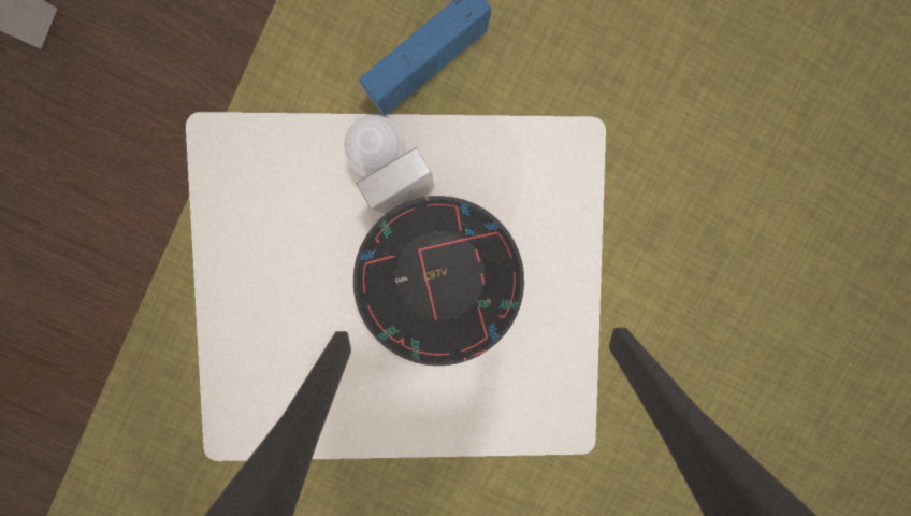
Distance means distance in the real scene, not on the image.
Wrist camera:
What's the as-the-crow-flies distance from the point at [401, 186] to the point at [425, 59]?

9.5 centimetres

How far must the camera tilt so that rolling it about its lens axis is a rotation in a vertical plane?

86°

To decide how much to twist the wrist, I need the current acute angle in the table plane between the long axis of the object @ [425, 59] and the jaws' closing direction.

38°

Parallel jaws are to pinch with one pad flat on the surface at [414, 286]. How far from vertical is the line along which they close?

0°

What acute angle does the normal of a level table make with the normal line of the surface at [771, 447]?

0°

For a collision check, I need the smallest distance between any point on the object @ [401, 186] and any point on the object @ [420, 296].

0.4 centimetres

